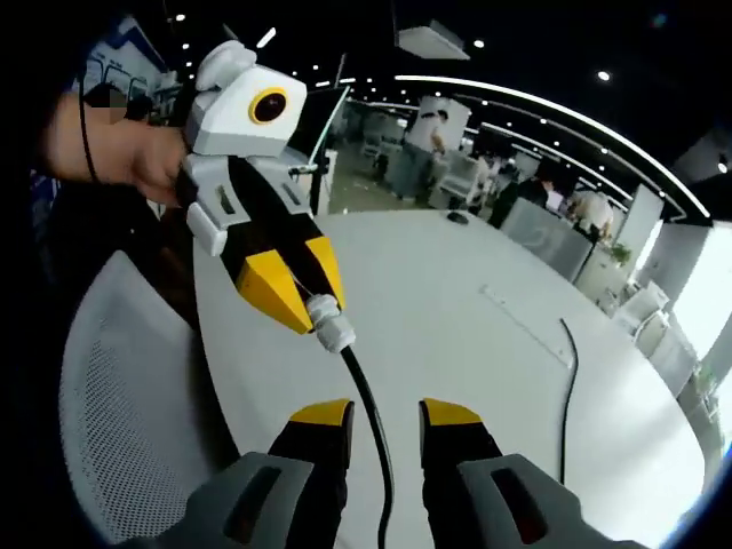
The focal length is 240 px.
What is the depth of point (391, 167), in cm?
377.4
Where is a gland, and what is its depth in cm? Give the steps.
Location: (329, 326)
Edge pixels: (313, 296), (343, 348)
Size in pixels = sqrt((343 - 313)^2 + (348 - 296)^2) = 60 px
Physical size: about 3.1 cm
Depth = focal length * physical size / size in pixels = 240 * 3.1 / 60 = 12.4 cm
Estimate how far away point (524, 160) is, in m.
3.684
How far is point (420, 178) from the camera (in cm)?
337.5
